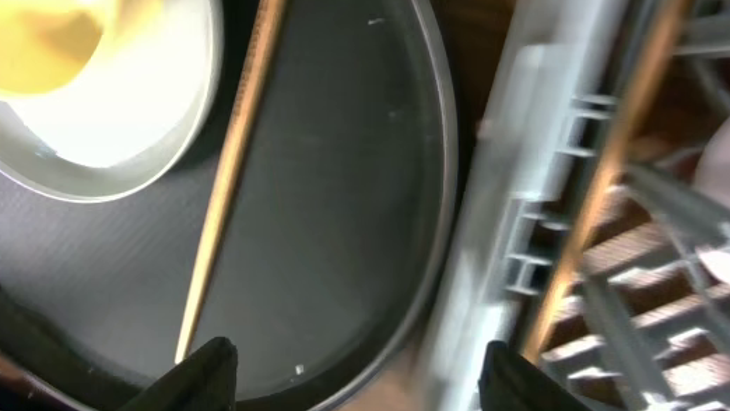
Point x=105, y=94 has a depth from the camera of 24.9cm.
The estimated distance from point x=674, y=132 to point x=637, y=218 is 4.1cm.
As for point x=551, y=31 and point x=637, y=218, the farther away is point x=637, y=218.
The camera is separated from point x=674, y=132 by 19.1cm.
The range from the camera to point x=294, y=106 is 22.8cm.
